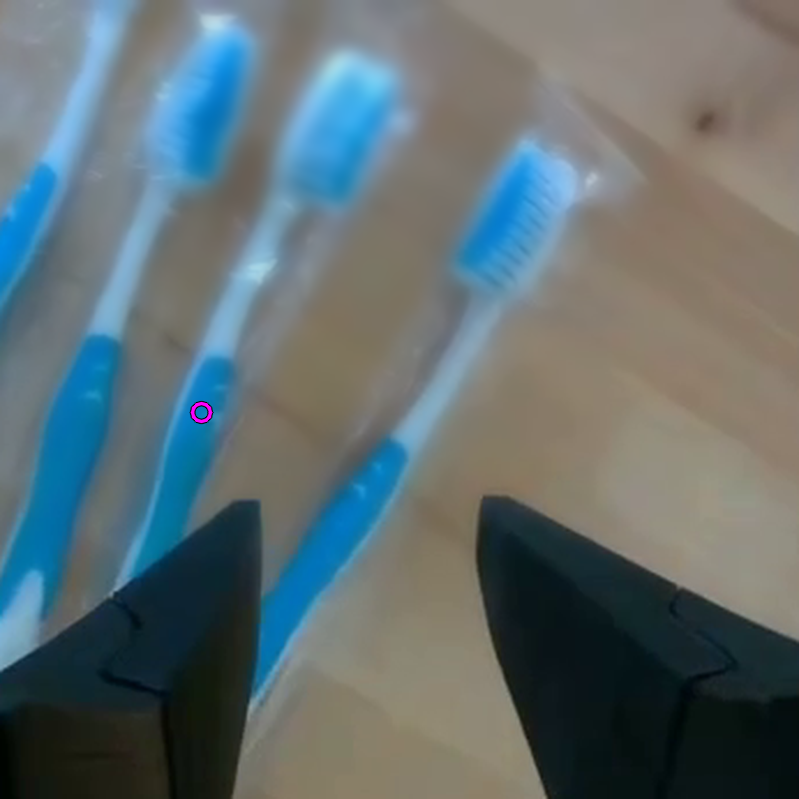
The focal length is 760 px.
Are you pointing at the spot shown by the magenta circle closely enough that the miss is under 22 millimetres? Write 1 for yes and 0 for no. 0
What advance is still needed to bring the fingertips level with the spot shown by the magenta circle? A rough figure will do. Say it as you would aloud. Fifty-four millimetres.
